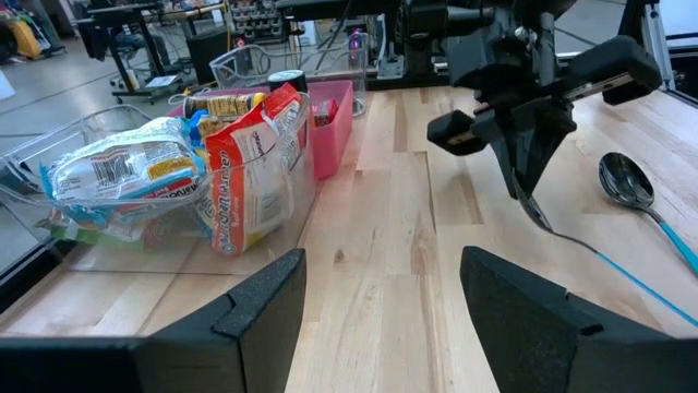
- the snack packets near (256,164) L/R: Left
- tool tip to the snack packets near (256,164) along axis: 15.9 centimetres
